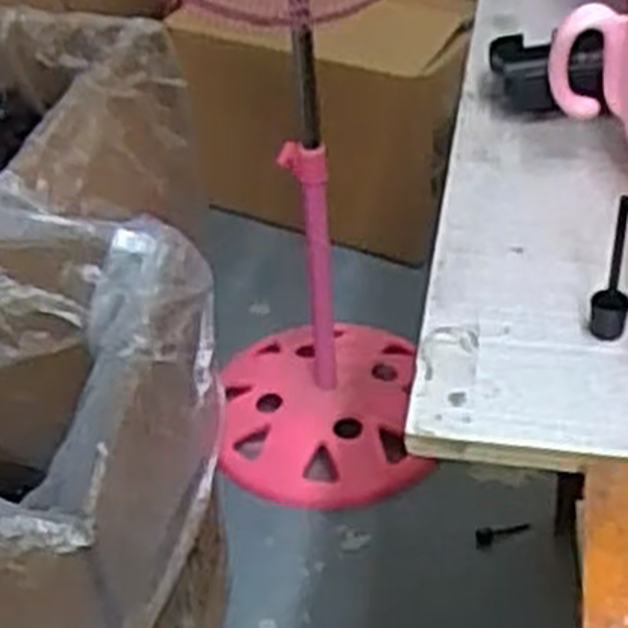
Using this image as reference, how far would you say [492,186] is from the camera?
556 mm

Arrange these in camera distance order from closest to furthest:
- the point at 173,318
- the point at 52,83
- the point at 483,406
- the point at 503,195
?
the point at 483,406, the point at 503,195, the point at 173,318, the point at 52,83

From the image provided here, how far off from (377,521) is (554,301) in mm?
871

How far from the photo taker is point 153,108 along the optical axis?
1.29 metres

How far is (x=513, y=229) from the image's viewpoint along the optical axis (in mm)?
526

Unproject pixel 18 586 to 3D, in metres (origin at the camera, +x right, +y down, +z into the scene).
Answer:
(-0.182, 0.168, 0.735)

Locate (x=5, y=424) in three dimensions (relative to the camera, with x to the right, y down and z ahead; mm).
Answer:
(-272, 97, 1040)

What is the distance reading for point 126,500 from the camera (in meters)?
0.81

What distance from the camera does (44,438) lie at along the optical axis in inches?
41.42

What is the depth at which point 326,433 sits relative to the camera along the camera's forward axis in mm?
1380

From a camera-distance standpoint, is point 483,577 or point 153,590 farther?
point 483,577

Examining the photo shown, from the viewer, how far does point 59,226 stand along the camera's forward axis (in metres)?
0.95

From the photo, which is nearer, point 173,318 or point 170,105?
point 173,318

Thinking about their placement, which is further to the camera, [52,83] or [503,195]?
[52,83]

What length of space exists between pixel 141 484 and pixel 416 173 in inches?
30.06

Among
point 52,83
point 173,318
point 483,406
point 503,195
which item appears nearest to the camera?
point 483,406

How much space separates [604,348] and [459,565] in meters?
0.85

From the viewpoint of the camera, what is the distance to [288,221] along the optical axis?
5.565 feet

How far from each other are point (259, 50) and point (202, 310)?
692mm

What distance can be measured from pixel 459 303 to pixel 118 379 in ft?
1.30

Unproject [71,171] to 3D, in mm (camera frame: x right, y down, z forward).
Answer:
(-241, -142, 1164)

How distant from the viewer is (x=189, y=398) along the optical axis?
35.96 inches

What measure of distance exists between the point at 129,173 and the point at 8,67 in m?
0.25
